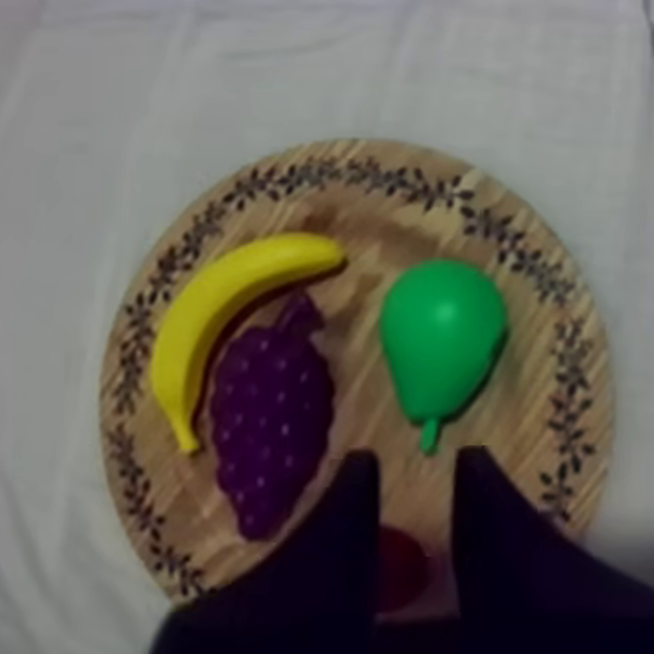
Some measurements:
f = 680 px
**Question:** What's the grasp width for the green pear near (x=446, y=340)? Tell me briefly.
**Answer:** The green pear near (x=446, y=340) is roughly 6.5cm across.

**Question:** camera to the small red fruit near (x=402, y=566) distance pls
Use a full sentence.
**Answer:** The z-distance from the camera to the small red fruit near (x=402, y=566) is 33.6cm.

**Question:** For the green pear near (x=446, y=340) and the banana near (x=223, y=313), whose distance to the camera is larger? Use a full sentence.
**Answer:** Of the green pear near (x=446, y=340) and the banana near (x=223, y=313), the one with the larger depth is the banana.

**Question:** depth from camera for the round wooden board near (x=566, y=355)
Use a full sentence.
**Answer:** From where the picture was taken, the round wooden board near (x=566, y=355) is about 35.7cm away.

